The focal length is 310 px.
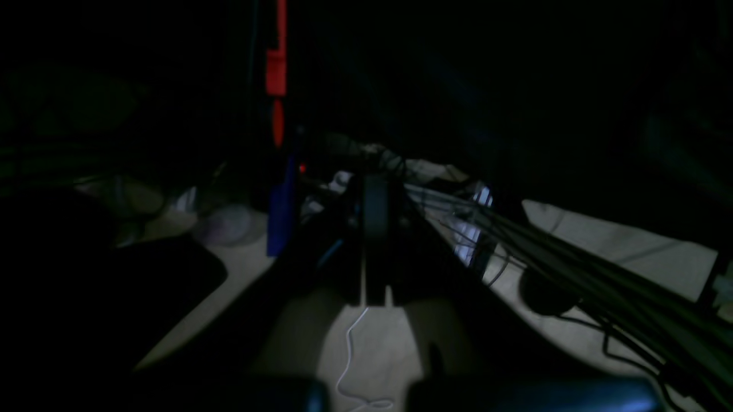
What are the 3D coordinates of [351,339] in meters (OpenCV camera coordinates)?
(-0.071, 0.446, 1.065)

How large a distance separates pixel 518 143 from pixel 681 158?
106 millimetres

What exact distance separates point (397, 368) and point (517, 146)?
1073mm

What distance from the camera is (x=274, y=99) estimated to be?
5.83 inches

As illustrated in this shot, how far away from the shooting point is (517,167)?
0.628 feet

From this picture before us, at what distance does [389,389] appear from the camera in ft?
3.602

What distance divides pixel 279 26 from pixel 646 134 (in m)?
0.221

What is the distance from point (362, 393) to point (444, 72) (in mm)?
1178

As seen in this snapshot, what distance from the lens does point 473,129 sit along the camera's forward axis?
7.26 inches

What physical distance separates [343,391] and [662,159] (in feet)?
3.825

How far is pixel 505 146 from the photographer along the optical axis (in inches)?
7.39

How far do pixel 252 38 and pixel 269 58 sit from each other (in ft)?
0.076

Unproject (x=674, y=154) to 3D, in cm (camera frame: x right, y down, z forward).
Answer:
(18.8, -3.4, 19.1)

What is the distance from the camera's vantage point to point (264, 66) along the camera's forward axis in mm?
152

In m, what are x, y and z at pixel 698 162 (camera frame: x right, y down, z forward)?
(0.206, -0.030, 0.193)

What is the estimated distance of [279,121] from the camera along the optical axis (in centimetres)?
15.3

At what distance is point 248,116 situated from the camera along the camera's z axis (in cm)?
13.7

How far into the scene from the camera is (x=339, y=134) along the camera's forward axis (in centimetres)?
18.4
